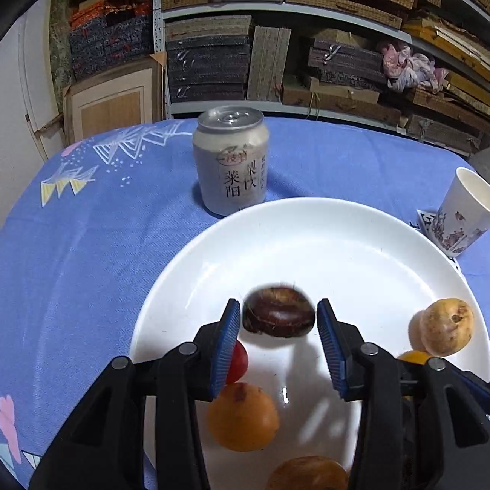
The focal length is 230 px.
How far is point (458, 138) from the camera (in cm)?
91.0
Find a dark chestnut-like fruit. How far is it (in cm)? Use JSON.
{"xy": [277, 312], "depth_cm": 11.2}
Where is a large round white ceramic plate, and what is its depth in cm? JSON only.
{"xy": [351, 254], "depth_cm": 18.5}
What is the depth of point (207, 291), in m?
0.147
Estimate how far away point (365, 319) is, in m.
0.158
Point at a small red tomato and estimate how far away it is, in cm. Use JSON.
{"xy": [238, 368], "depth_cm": 11.0}
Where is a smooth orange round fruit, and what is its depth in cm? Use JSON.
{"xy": [242, 419], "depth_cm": 8.9}
